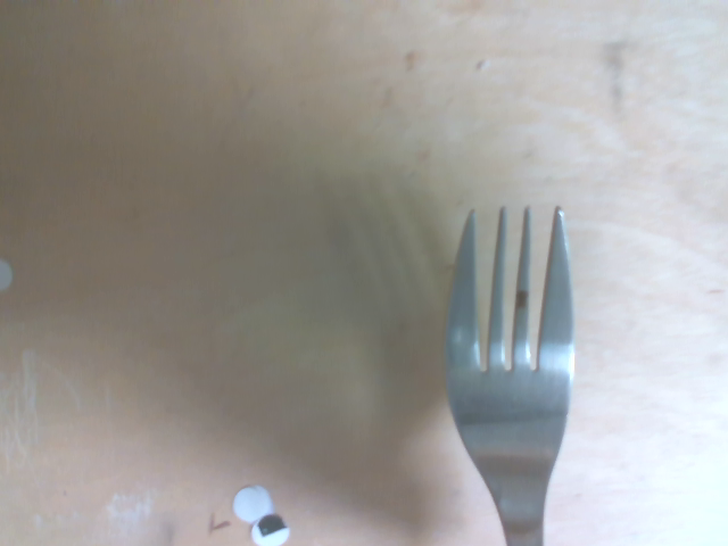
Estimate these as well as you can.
[INFO] est. distance pixel x=518, y=234 to the drawer floor at x=228, y=172: 7.2cm.
[INFO] depth to pixel x=485, y=299: 16.6cm.
[INFO] estimated depth of the drawer floor at x=228, y=172: 16.9cm.
[INFO] lens-to-pixel x=278, y=234 distance: 16.9cm.
[INFO] sensor-to-pixel x=518, y=234 distance: 16.7cm.
[INFO] pixel x=30, y=105 depth: 16.9cm.
[INFO] Euclidean pixel x=485, y=299–pixel x=278, y=234: 5.3cm.
[INFO] 3D dist pixel x=30, y=105 to pixel x=545, y=529: 16.2cm.
